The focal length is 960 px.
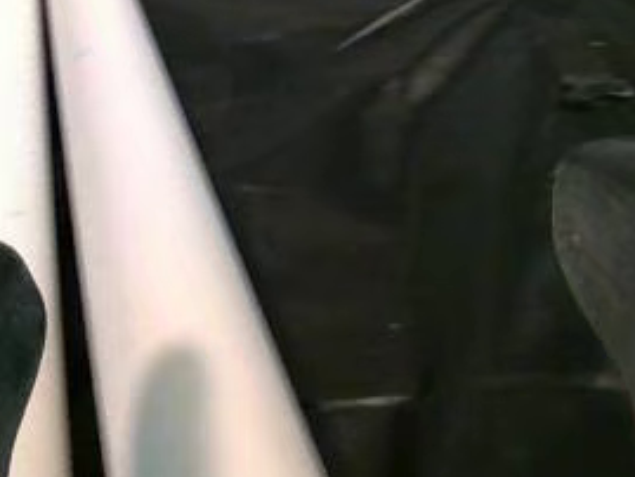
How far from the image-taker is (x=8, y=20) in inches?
10.10

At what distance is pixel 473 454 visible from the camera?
15.4 cm

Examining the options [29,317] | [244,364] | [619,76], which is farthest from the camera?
[619,76]

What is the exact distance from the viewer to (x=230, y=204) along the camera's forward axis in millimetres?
205

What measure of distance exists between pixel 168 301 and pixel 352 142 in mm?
67

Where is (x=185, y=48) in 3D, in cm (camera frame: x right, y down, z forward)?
(-3.6, -5.2, 25.8)

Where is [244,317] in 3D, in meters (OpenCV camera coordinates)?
(-0.013, 0.014, 0.171)

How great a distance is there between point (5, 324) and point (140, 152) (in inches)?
4.72

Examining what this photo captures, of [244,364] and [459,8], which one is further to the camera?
[459,8]

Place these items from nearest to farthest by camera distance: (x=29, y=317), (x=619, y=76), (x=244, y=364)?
(x=29, y=317), (x=244, y=364), (x=619, y=76)

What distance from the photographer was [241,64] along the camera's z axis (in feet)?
0.813

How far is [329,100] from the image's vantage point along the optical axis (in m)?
0.232

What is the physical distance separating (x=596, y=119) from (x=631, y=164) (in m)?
0.134

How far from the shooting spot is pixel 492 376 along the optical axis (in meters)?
0.166

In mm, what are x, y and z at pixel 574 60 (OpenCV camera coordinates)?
(63, -44, 240)

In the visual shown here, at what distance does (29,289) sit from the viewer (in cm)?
9.8

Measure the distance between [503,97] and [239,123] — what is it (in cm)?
6.2

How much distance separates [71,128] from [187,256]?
0.197 ft

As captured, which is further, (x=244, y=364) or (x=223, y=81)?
(x=223, y=81)

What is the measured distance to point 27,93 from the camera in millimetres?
231

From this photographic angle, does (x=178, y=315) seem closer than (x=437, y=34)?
Yes

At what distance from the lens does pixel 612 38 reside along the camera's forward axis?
0.245 meters

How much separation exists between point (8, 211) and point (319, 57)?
9.3cm
